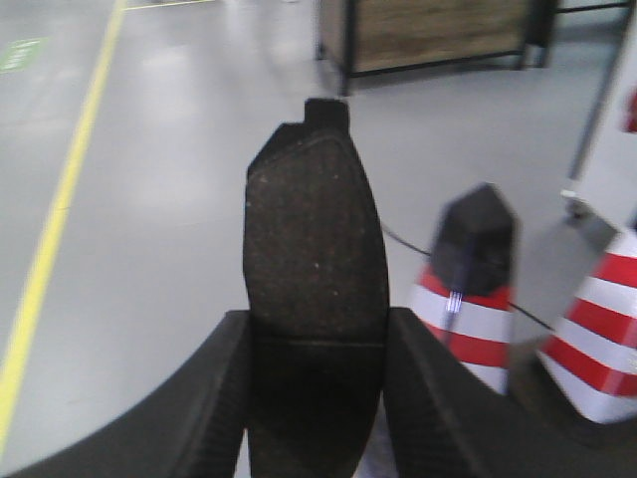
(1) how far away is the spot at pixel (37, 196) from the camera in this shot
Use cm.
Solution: 219.8
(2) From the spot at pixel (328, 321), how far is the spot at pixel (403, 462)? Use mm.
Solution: 35
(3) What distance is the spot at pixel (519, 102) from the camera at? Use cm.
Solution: 273.4
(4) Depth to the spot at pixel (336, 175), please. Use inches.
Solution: 4.5
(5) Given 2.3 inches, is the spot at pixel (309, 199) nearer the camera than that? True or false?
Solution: false
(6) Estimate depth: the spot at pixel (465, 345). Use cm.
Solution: 89.2
